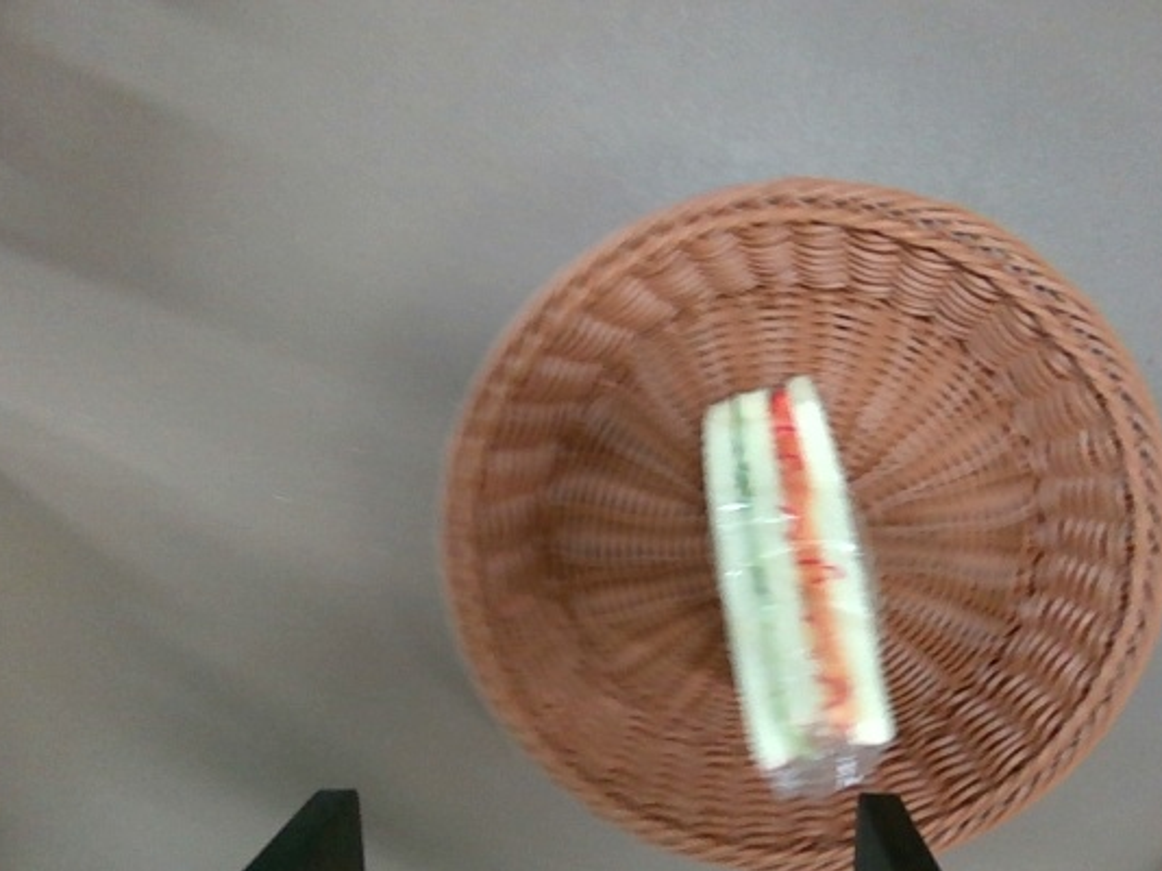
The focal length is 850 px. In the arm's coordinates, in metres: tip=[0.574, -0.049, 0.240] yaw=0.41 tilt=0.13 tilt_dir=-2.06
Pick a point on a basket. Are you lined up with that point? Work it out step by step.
Basket: at (993, 414)
Spot straight below the gripper: (699, 524)
Error right in the picture ≈ 0.126 m
Error up in the picture ≈ 0.051 m
Picture right, in the arm's axes = (cos(yaw), sin(yaw)) = (cos(0.41), sin(0.41)) = (0.917, 0.399)
Picture up, in the arm's axes = (-sin(yaw), cos(yaw)) = (-0.399, 0.917)
Move = error right · picture right + error up · picture up = 0.126 · (0.917, 0.399) + 0.051 · (-0.399, 0.917) = (0.095, 0.097) m
Target = tip + move = (0.574, -0.049) + (0.095, 0.097) = (0.669, 0.048) m
Distance to move = √(0.095² + 0.097²) = 0.136 m
Lined up (within 0.02 m)? 0.136 ≥ 0.02, so no
